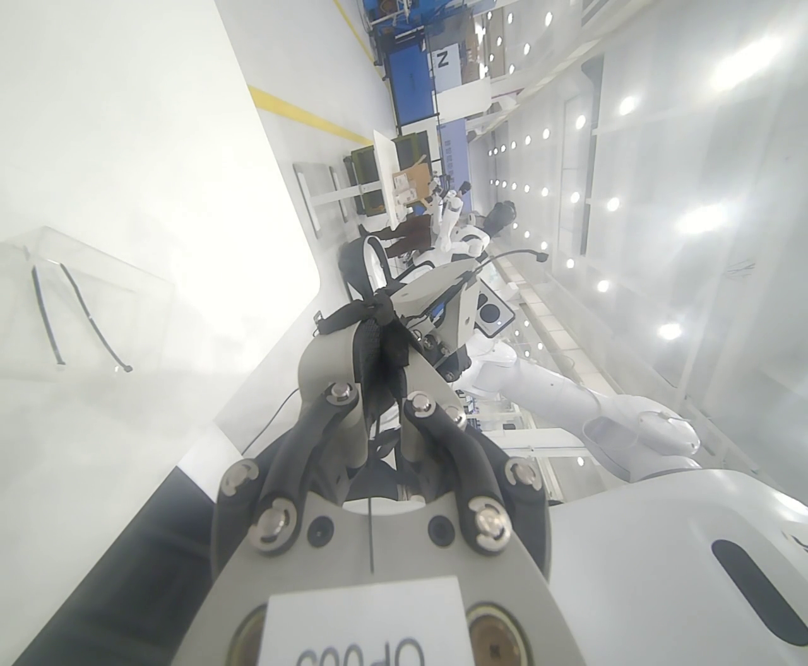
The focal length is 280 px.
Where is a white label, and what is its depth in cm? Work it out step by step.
Position in the image: (363, 620)
Edge pixels: (264, 620), (466, 620)
Apparent size = 466 − 264 = 202 px
Actual size ≈ 3.4 cm
Depth = focal length × actual size ÷ apparent size = 280 × 3.4 ÷ 202 = 4.7 cm
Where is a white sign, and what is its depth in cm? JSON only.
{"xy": [444, 60], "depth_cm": 496.4}
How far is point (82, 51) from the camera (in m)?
0.259
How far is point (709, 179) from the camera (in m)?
3.210
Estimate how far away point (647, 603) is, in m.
0.261
